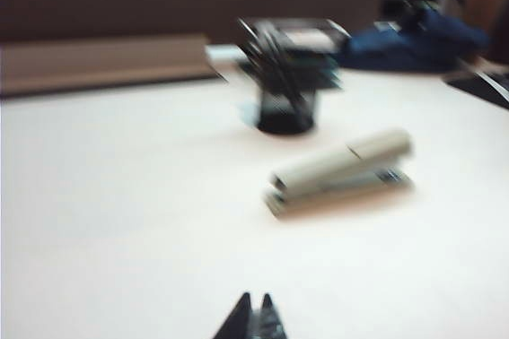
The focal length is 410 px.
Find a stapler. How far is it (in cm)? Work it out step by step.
Pixel: (360, 169)
Edge pixels: (274, 187), (398, 158)
Size in the image = sqrt((398 - 274)^2 + (187 - 158)^2) = 127 px
True size ≈ 12.8 cm
Depth = focal length * true size / size in the image = 410 * 12.8 / 127 = 41.3 cm
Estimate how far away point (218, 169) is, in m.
0.44
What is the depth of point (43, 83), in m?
0.62
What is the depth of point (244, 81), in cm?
69.5
